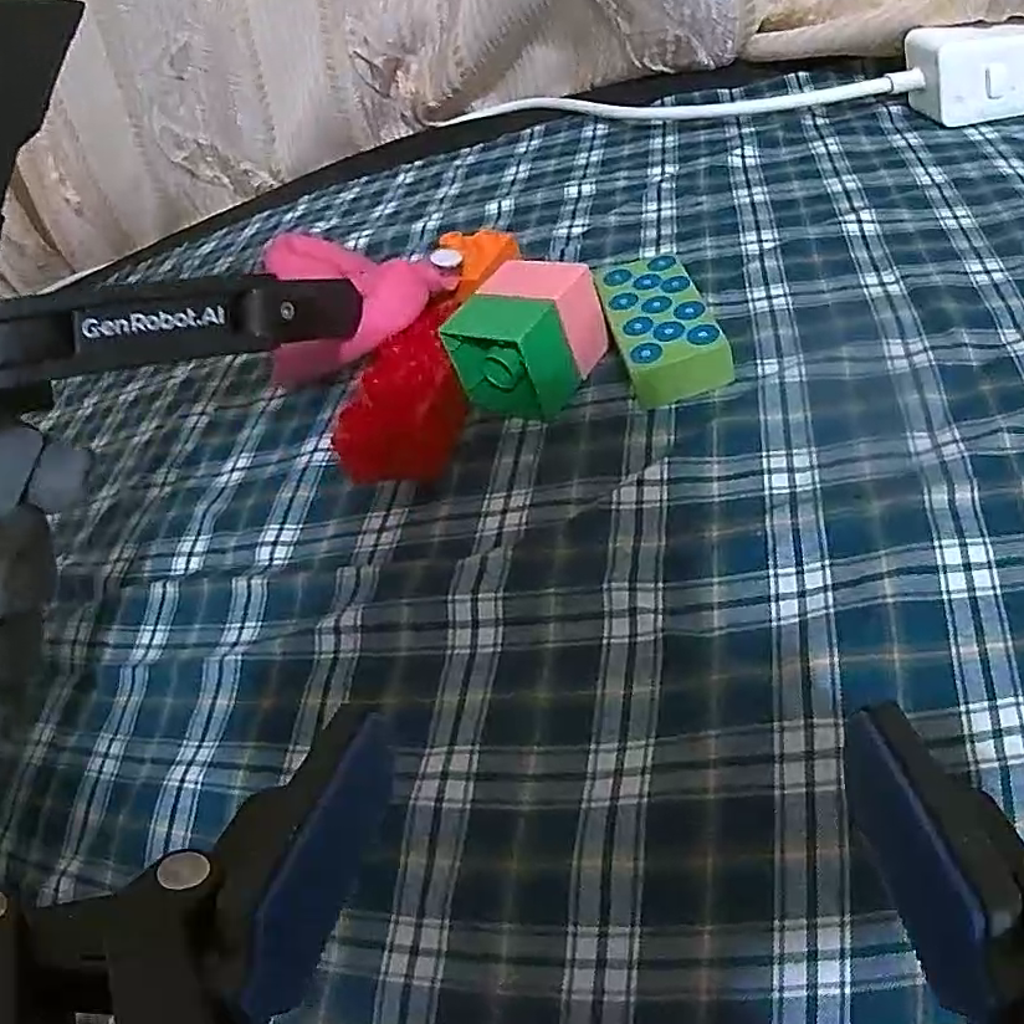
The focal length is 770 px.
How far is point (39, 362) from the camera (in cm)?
12.2
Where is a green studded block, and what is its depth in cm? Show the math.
Position in the image: (670, 339)
Endpoints: (617, 344), (708, 310)
Apparent size = sqrt((708 - 617)^2 + (344 - 310)^2) = 97 px
Real size ≈ 2.9 cm
Distance from the camera = focal length * real size / apparent size = 770 * 2.9 / 97 = 23.0 cm
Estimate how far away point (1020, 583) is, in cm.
15.1
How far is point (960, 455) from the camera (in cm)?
17.7
